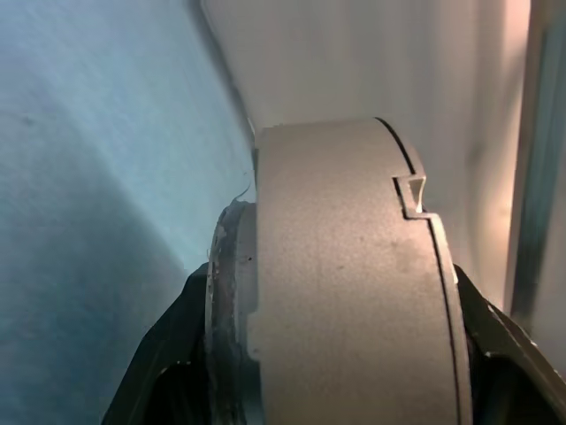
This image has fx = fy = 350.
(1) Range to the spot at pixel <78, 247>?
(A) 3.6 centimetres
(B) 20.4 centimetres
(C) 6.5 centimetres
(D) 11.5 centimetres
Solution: (D)
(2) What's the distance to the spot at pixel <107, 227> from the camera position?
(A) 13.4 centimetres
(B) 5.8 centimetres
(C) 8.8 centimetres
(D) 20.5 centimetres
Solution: (A)
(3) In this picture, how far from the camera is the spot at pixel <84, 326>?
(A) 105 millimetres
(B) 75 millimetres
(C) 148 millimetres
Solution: (A)
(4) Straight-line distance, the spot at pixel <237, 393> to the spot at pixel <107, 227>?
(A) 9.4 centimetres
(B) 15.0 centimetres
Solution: (A)
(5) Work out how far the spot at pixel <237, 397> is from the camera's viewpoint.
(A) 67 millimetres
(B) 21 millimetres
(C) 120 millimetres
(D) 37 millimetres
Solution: (A)
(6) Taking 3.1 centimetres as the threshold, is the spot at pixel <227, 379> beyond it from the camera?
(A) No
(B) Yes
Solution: (B)
